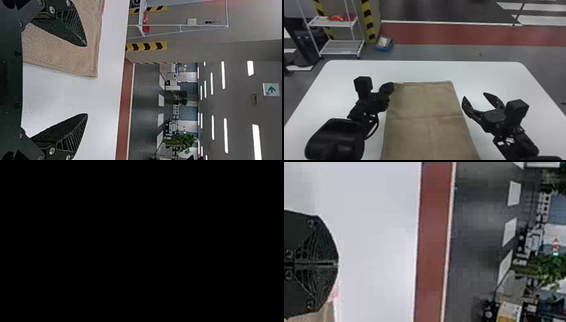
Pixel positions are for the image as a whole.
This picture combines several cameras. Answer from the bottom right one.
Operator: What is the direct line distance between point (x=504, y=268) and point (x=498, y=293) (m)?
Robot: 1.04 metres
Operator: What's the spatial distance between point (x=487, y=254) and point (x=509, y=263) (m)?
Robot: 3.41 metres
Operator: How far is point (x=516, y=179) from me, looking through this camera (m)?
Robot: 6.82 metres
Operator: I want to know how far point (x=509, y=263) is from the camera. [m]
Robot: 8.17 metres
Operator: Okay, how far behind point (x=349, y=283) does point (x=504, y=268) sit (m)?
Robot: 6.93 metres
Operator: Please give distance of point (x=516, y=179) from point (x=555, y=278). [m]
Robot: 3.52 metres
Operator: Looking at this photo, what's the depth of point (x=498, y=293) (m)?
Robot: 6.39 metres
